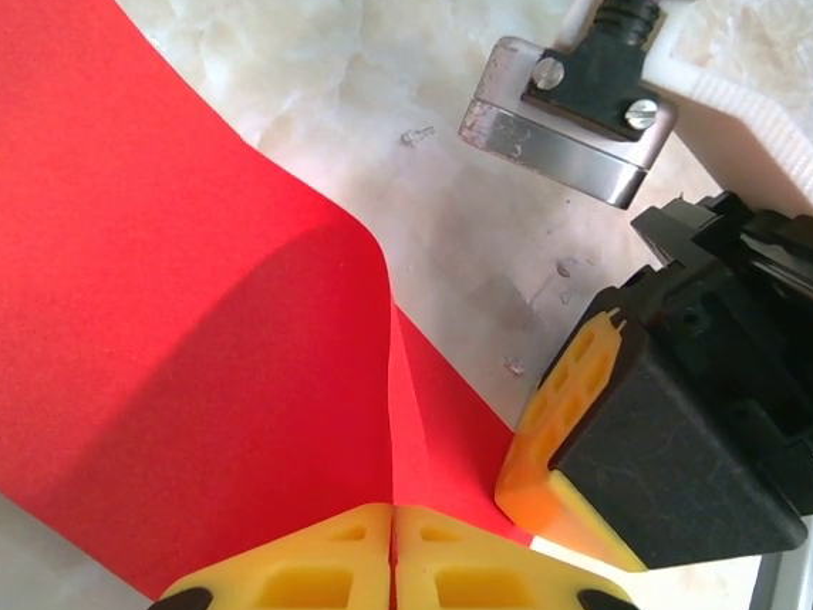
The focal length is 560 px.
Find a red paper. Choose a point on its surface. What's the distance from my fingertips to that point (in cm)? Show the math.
Where the fingertips would meet: pixel (395, 531), depth ~ 9.4 cm
Red paper: pixel (179, 376), depth ~ 12.8 cm
Forward = object depth - fingertip depth = 12.8 - 9.4 = 3.4 cm
Right of the fingertips ~ -4.9 cm
Down from the fingertips ~ -2.3 cm
Straight-line distance = sqrt(forward**2 + right**2 + down**2) = sqrt(3.4**2 + (-4.9)**2 + (-2.3)**2) = 6.4 cm
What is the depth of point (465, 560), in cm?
7.1
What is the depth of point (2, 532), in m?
0.11
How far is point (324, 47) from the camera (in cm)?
16.9
